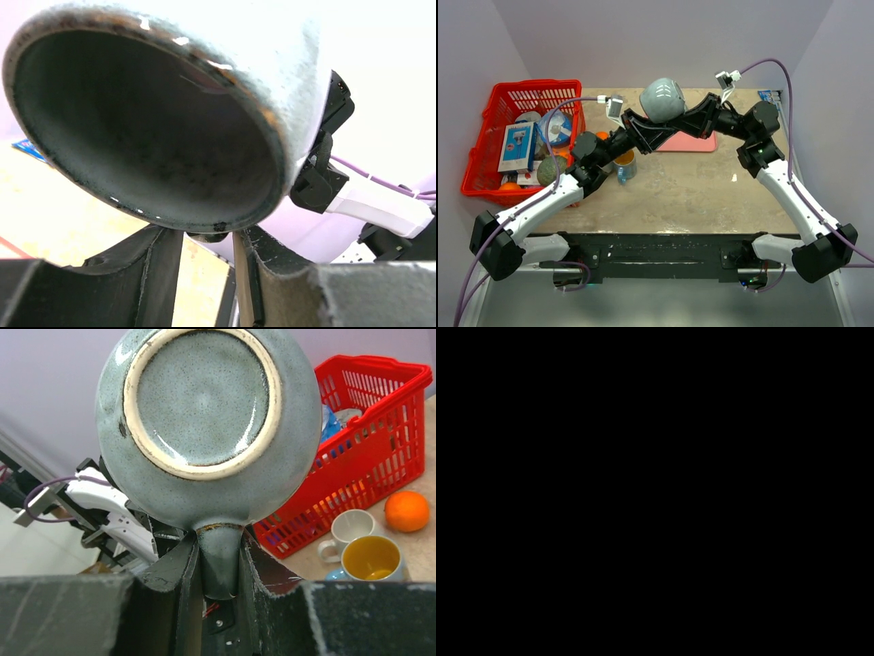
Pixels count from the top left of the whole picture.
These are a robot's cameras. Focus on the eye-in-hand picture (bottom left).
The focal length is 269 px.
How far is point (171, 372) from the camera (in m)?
0.086
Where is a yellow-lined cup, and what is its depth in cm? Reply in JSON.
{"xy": [371, 560], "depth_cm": 45.8}
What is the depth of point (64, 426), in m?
0.699
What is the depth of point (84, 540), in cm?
162.9
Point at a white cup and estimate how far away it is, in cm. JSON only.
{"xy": [351, 529], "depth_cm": 52.6}
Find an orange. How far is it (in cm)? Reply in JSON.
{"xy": [407, 511], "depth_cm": 48.0}
